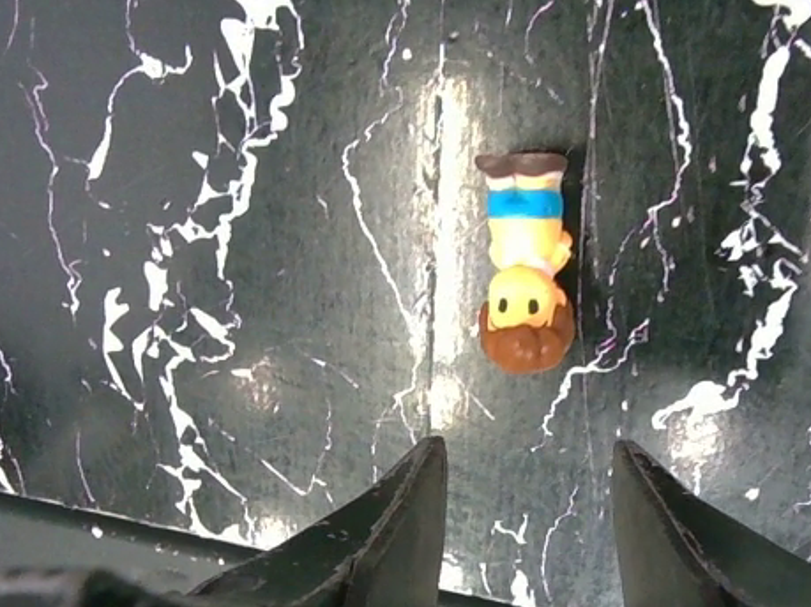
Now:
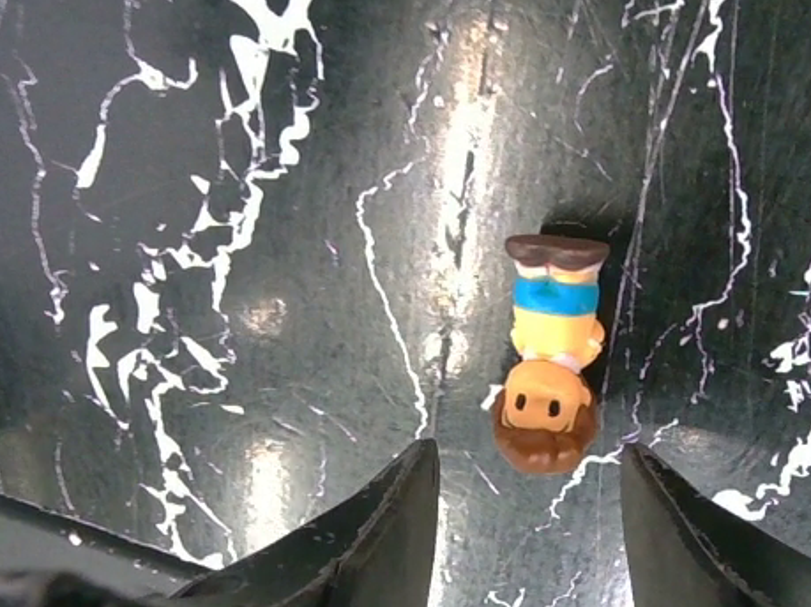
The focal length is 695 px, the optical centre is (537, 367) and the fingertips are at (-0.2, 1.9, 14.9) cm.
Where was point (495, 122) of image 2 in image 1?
[457, 66]
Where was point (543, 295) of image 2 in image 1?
[513, 204]
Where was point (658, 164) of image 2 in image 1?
[601, 84]
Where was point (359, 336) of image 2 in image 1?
[353, 282]
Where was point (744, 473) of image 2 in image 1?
[715, 363]
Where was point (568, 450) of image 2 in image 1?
[550, 343]
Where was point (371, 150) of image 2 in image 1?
[352, 106]
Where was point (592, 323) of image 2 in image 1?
[560, 229]
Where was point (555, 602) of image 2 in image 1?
[558, 523]
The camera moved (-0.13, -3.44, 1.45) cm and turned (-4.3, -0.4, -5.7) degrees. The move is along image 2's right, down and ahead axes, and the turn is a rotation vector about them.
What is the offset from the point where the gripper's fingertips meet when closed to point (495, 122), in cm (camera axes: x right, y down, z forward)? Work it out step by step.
Same point in image 1: (457, 66)
Lens distortion: small
Corrected for the turn = (457, 66) rotated by (4.3, 0.4, 5.7) degrees = (493, -4)
Parallax in y = -4 - 122 = -126 px
Pixels from centre = -4 - 367 = -371 px
Depth = (focal length × move down - pixels from centre × move ahead) / parallax = (695 × (-3.44) - (-371) × 1.45) / (-126) = (-2390.8 - (-537.95)) / (-126) = -1852.85 / (-126) = 14.7 cm
Right of the camera = (x - centre x) × depth / focal length = (495 - 537) × 14.7 / 695 = -0.9 cm
Down from the camera = (y - centre y) × depth / focal length = (122 - 367) × 14.7 / 695 = -5.2 cm
From the fingertips = (right, down, depth) - fingertips = (-0.9, -5.2, 14.7) - (-0.2, 1.9, 14.9) = (-0.7, -7.1, -0.2) cm
Between the fingers? no
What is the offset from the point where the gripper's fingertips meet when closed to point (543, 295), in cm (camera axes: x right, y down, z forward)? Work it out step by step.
Same point in image 1: (513, 204)
Lens distortion: small
Corrected for the turn = (513, 204) rotated by (4.3, 0.4, 5.7) degrees = (537, 147)
Parallax in y = 147 - 295 = -148 px
Pixels from centre = 147 - 367 = -220 px
Depth = (focal length × move down - pixels from centre × move ahead) / parallax = (695 × (-3.44) - (-220) × 1.45) / (-148) = (-2390.8 - (-319)) / (-148) = -2071.8 / (-148) = 14.0 cm
Right of the camera = (x - centre x) × depth / focal length = (543 - 537) × 14.0 / 695 = 0.1 cm
Down from the camera = (y - centre y) × depth / focal length = (295 - 367) × 14.0 / 695 = -1.5 cm
From the fingertips = (right, down, depth) - fingertips = (0.1, -1.5, 14.0) - (-0.2, 1.9, 14.9) = (0.3, -3.4, -0.9) cm
Between the fingers? no
